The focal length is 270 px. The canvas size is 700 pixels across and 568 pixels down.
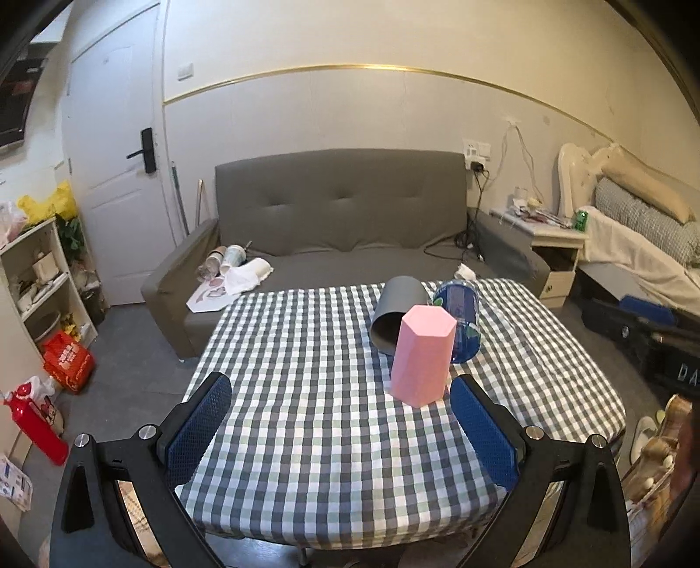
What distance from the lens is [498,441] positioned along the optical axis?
2.62 inches

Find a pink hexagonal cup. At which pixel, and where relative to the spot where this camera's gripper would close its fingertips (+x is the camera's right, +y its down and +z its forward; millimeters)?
(422, 355), offset (75, 16, 102)

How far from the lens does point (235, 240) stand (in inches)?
44.86

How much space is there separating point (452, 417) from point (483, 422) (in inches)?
7.80

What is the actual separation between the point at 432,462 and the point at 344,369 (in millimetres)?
154

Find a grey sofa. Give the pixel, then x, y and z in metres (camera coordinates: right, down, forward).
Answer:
[341,227], at (0.006, -0.308, 1.132)

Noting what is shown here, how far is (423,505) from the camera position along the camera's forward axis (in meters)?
0.169

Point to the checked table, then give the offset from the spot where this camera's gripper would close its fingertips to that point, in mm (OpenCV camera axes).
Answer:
(306, 385), offset (-39, 65, 170)

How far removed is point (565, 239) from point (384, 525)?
4.567 ft

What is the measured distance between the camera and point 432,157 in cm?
102.9

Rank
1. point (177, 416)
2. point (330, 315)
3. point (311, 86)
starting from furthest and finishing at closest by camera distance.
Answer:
point (311, 86)
point (330, 315)
point (177, 416)

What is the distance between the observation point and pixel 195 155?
3.414ft

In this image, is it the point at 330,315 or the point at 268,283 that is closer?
the point at 330,315

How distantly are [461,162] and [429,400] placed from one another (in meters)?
1.168

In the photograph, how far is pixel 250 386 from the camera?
29.7 centimetres

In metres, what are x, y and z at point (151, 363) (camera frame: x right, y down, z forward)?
(-0.893, 0.305, 1.021)

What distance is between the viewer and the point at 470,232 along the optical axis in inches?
44.26

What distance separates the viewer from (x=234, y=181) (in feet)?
3.433

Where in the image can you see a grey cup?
(397, 313)

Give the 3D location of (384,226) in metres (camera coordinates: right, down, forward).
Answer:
(0.191, -0.317, 1.135)

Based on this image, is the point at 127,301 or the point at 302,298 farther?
the point at 127,301
